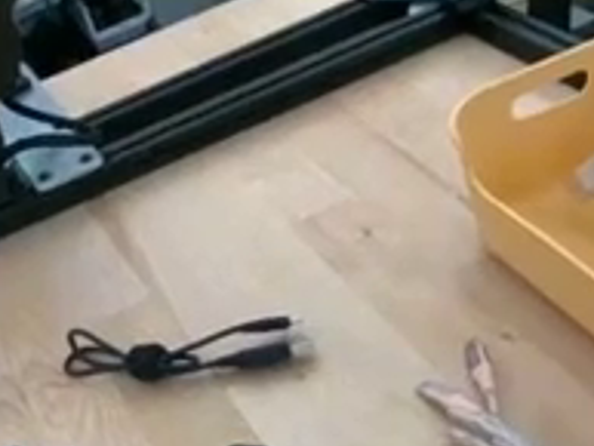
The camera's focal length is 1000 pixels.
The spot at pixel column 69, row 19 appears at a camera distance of 2.336m.
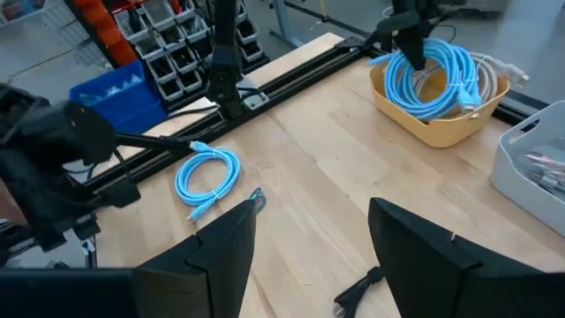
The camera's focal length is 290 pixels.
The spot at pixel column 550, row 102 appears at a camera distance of 1.532m.
